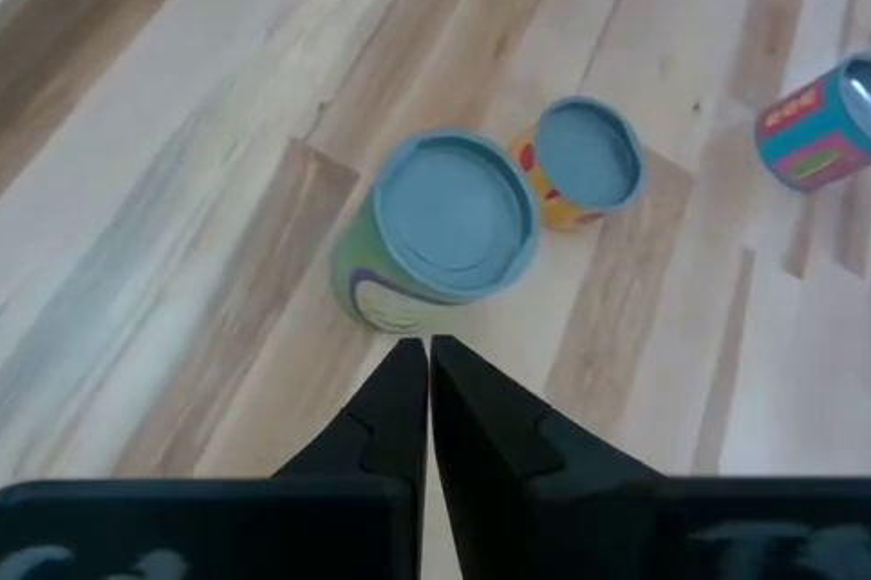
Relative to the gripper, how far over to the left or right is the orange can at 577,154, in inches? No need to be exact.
right 4
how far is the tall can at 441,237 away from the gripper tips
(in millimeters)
113
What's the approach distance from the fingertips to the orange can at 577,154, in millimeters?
211
